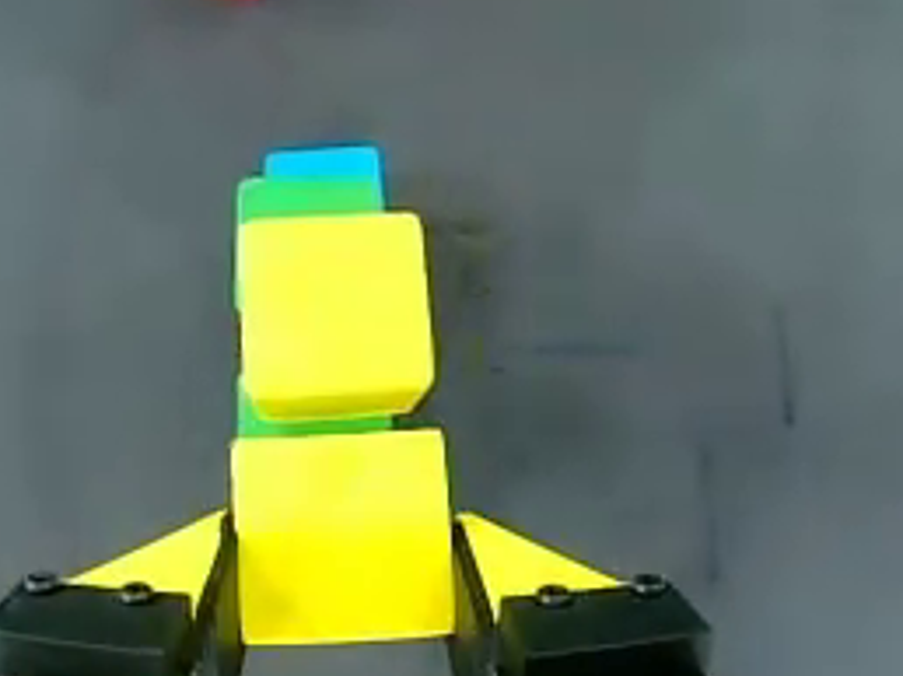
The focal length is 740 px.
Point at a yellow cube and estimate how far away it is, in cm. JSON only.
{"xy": [337, 341], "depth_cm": 11.5}
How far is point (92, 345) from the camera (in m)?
0.20
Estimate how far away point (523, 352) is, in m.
0.21
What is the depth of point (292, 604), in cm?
9.5
